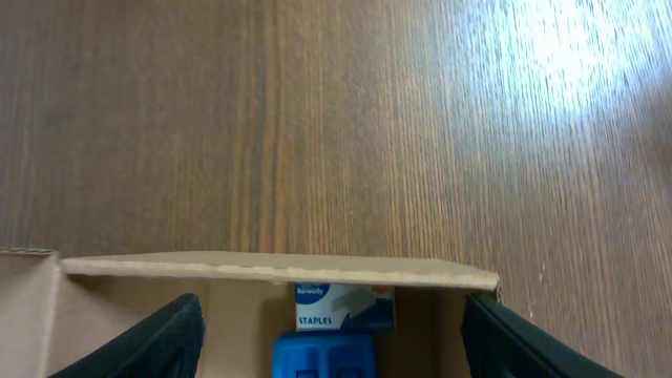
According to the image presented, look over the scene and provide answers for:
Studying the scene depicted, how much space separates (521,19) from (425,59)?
6.2 cm

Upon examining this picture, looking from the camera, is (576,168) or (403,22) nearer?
(576,168)

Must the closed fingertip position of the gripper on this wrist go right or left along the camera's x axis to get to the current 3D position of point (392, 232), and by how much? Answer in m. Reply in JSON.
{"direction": "right", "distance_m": 0.032}

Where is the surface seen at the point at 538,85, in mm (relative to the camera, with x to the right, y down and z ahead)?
(117, -61, 198)

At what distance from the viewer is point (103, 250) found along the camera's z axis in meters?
0.214

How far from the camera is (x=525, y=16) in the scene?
20.4cm

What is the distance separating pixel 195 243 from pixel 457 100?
0.588ft

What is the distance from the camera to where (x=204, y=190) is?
21.1 cm

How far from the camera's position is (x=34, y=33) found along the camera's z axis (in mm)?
243

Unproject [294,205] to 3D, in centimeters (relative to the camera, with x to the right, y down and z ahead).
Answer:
(-2.6, 0.9, 20.4)

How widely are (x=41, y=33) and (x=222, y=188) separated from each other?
0.183 metres

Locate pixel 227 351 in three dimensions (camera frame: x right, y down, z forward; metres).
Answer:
(-0.064, 0.093, 0.196)

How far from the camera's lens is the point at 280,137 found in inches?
8.30

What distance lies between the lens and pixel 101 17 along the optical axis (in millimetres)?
239

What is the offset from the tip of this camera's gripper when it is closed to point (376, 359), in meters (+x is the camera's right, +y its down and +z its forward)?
(0.020, 0.051, 0.073)

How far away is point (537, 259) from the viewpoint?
184 mm

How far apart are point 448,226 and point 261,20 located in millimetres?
176

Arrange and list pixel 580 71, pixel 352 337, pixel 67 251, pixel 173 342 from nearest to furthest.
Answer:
pixel 173 342, pixel 352 337, pixel 580 71, pixel 67 251

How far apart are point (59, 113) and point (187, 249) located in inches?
5.32

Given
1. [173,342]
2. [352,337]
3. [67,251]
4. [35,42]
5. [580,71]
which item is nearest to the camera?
[173,342]

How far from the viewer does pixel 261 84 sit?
0.712ft

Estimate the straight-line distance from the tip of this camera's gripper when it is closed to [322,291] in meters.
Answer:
0.084

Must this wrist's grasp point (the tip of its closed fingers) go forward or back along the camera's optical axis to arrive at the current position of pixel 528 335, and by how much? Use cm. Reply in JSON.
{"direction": "back", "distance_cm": 2.7}

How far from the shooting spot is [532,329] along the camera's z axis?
71mm

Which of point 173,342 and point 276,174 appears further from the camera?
point 276,174

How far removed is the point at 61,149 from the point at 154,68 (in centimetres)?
8.3

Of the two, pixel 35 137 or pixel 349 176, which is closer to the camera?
pixel 349 176
